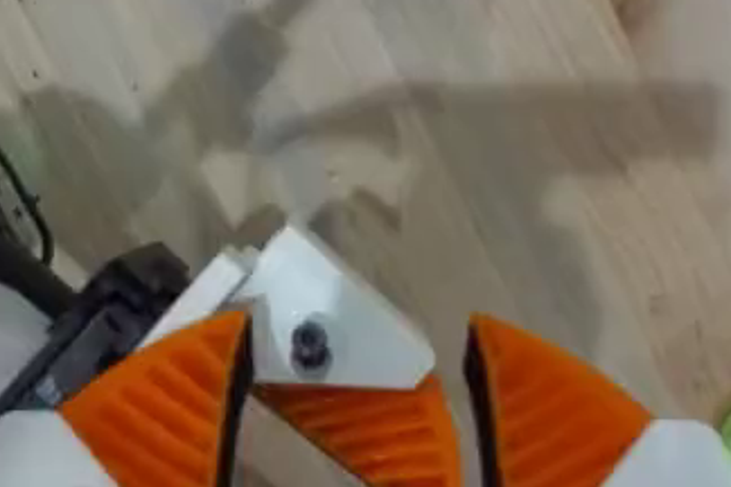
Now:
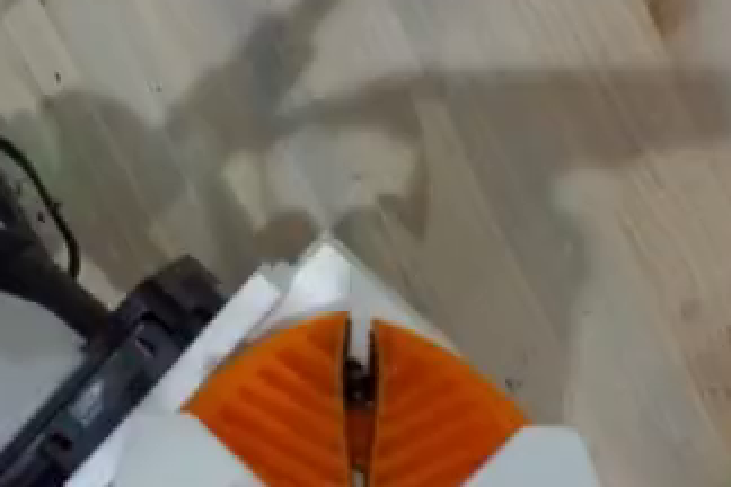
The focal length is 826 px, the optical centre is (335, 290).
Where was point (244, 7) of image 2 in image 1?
[220, 8]
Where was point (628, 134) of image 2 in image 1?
[596, 132]
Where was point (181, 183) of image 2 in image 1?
[157, 180]
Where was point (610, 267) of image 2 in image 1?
[579, 262]
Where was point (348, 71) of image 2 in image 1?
[322, 69]
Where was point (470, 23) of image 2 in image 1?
[441, 23]
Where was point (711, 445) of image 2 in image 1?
hidden
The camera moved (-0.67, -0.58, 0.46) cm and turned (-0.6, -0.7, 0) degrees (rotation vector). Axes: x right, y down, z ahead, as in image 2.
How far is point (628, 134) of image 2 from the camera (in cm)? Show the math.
In image 1: (596, 132)
Lens distortion: small
Without the rotation = (596, 132) rotated by (0.6, 0.7, 0) degrees = (608, 122)
Shift in x = 608 - 628 = -20 px
Pixels from centre = 608 - 335 = 273 px
Depth = (focal length · move right - pixels from centre · move ahead) / shift = (826 · (-0.67) - 273 · 0.46) / (-20) = (-553.42 - 125.58) / (-20) = -679 / (-20) = 34.0 cm
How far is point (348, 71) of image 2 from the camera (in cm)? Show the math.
In image 1: (322, 69)
Lens distortion: small
Without the rotation = (322, 69) rotated by (0.6, 0.7, 0) degrees = (332, 60)
Shift in x = 332 - 348 = -16 px
Pixels from centre = 332 - 335 = -3 px
Depth = (focal length · move right - pixels from centre · move ahead) / shift = (826 · (-0.67) - (-3) · 0.46) / (-16) = (-553.42 - (-1.38)) / (-16) = -552.04 / (-16) = 34.5 cm
